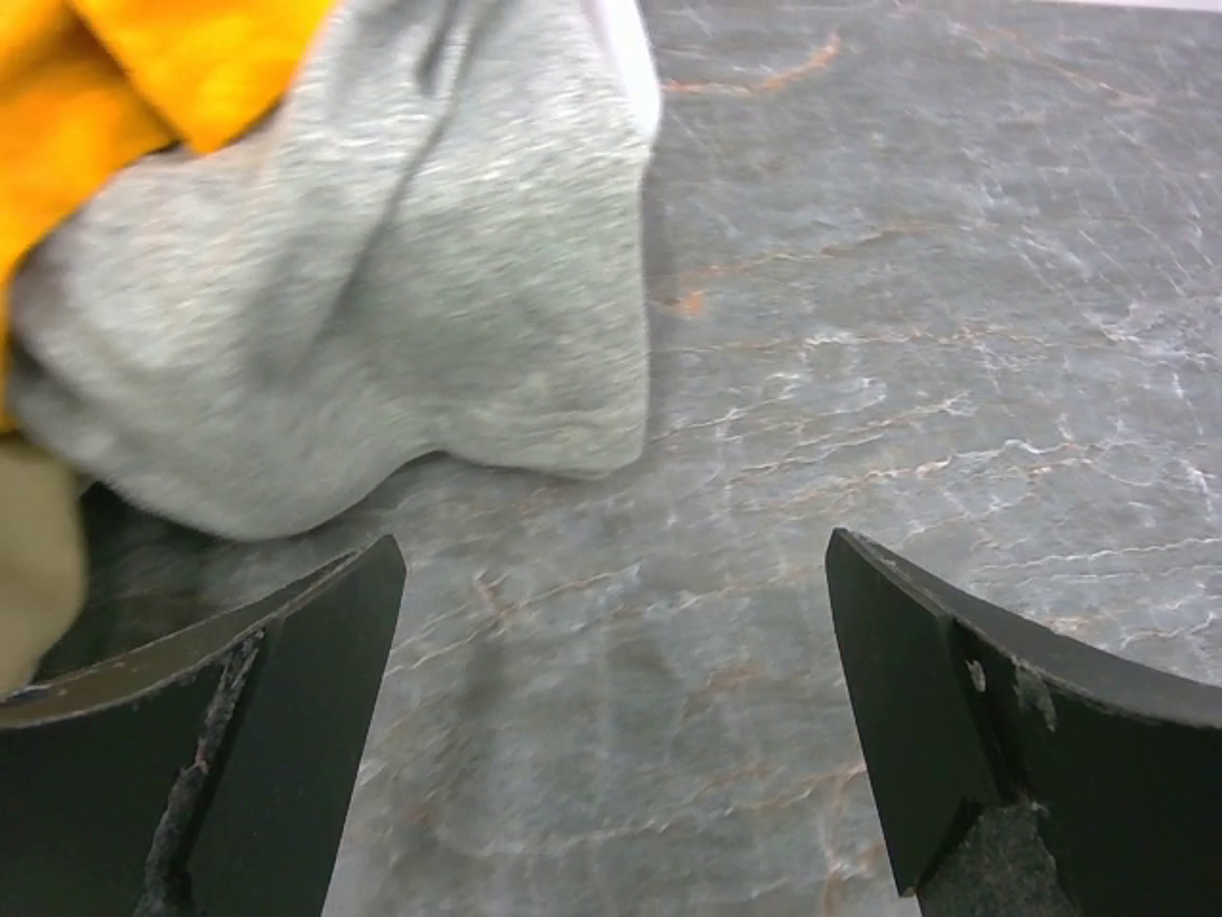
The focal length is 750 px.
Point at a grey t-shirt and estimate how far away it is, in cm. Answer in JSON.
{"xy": [396, 277], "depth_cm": 16.7}
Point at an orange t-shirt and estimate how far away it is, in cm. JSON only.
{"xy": [107, 81], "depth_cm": 15.9}
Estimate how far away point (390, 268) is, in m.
0.165
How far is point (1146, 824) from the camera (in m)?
0.061
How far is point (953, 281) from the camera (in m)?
0.306
